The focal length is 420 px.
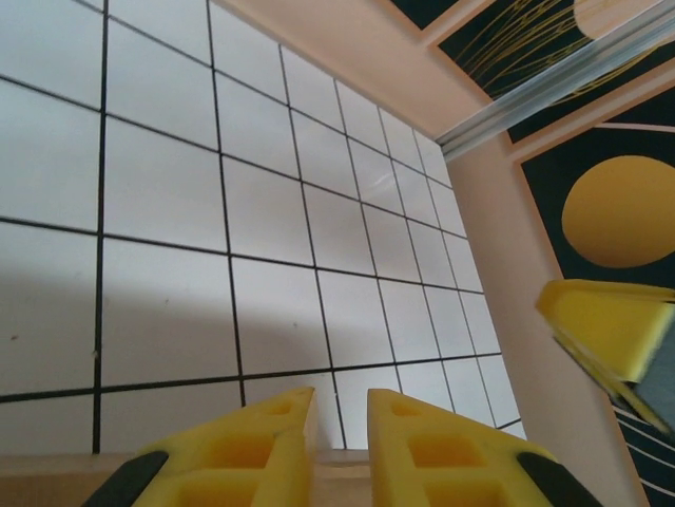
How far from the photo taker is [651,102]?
642mm

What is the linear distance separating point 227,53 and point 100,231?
0.258 metres

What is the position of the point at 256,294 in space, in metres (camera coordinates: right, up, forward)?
(-0.066, -0.032, 0.353)

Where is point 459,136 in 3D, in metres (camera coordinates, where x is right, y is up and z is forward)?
(0.246, 0.236, 0.826)

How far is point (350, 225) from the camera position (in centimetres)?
49.0

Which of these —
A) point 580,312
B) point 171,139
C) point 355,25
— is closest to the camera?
point 580,312

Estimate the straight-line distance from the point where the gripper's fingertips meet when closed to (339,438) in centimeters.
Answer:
29.5

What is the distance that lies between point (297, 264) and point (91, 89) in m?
0.219

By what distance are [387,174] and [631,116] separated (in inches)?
16.22

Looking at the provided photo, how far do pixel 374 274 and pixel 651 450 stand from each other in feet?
1.558

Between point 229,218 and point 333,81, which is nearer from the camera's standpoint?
point 229,218

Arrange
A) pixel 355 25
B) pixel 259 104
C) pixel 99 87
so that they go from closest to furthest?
pixel 99 87 → pixel 259 104 → pixel 355 25

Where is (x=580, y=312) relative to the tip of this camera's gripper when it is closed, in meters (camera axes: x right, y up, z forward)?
(0.099, 0.011, 0.076)

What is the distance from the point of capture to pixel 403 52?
61.9 centimetres

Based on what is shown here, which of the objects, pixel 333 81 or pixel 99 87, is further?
pixel 333 81

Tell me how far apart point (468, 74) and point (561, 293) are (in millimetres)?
614

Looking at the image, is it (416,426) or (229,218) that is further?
(229,218)

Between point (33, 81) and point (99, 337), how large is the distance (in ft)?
0.590

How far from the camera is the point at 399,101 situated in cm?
71.4

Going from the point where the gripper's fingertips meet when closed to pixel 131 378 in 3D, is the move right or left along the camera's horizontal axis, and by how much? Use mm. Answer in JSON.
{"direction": "left", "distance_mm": 129}

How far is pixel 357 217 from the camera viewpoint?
50.5cm

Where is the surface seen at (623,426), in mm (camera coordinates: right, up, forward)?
(419, -247, 599)

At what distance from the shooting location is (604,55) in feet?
2.211

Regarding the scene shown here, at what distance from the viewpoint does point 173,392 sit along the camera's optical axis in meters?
0.274

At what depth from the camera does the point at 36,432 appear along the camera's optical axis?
0.707 feet

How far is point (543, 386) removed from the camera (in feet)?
2.209

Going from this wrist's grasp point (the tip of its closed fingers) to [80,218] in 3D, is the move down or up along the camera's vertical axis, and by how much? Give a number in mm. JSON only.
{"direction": "up", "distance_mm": 59}
